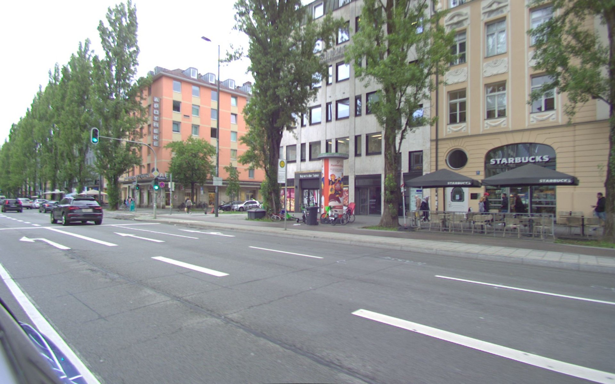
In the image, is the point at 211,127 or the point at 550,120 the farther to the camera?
the point at 211,127

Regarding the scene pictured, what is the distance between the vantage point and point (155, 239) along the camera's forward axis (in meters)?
12.2

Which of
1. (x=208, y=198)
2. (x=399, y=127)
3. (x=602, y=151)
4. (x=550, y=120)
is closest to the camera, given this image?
(x=399, y=127)

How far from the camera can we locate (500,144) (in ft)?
65.4

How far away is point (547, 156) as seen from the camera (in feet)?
60.4

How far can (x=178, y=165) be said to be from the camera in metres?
37.4

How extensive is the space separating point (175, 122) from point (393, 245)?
43.2 metres

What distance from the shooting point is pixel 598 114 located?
17.0m

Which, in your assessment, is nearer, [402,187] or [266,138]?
[402,187]

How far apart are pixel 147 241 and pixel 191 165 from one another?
30144 millimetres

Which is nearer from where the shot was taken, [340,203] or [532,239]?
[532,239]

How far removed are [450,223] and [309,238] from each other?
798 cm

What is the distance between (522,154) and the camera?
20.8m

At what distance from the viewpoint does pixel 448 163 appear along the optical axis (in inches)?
872

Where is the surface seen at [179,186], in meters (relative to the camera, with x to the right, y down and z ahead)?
(-17.80, -0.58, 46.34)

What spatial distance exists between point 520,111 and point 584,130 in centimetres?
327

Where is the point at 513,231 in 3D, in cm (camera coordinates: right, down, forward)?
(940, 177, 1424)

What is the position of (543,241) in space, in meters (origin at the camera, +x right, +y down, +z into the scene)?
(8.36, 1.70, 11.09)

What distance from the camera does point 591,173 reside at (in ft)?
55.9

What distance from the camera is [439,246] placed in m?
9.89

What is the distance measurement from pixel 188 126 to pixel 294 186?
24311 mm

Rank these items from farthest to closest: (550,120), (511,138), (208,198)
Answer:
1. (208,198)
2. (511,138)
3. (550,120)

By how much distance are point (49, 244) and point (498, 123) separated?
23.3m
